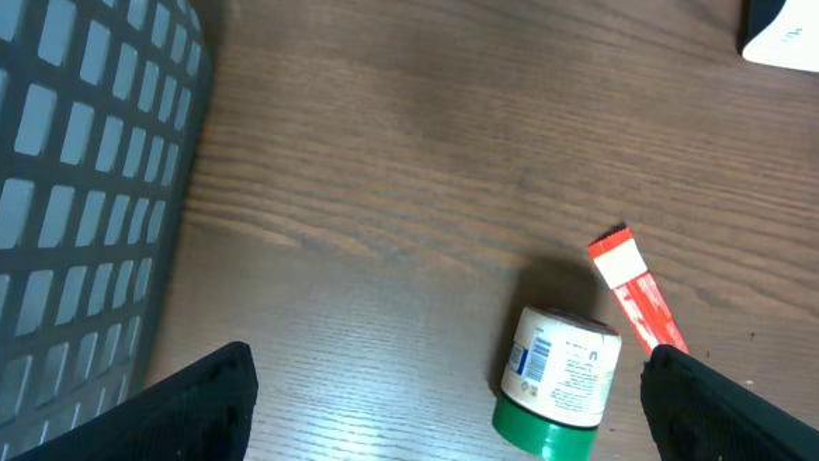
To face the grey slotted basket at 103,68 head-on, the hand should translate 154 millimetres left and 40 millimetres up.
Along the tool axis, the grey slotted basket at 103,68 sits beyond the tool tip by 139 millimetres.
